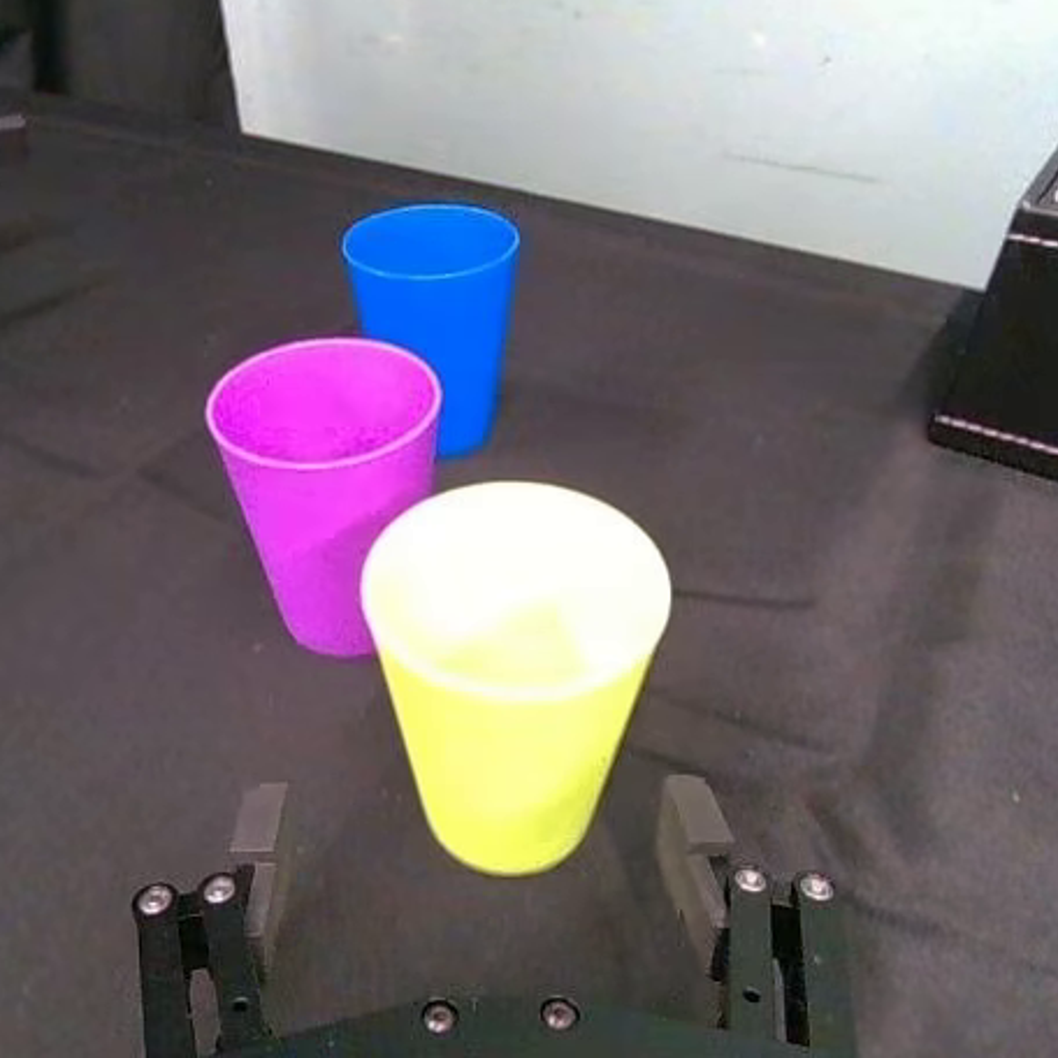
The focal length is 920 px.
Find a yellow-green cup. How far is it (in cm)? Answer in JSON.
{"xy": [513, 595], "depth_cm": 22.3}
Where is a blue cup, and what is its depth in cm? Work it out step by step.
Pixel: (446, 302)
Edges: (363, 329), (506, 329)
Span in pixels = 506 - 363 = 143 px
Physical span ≈ 5.2 cm
Depth = focal length · physical span / span in pixels = 920 · 5.2 / 143 = 33.5 cm
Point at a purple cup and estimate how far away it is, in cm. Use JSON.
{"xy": [323, 425], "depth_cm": 28.5}
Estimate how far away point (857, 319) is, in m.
0.43
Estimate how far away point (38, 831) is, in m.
0.24
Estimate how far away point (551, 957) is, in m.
0.21
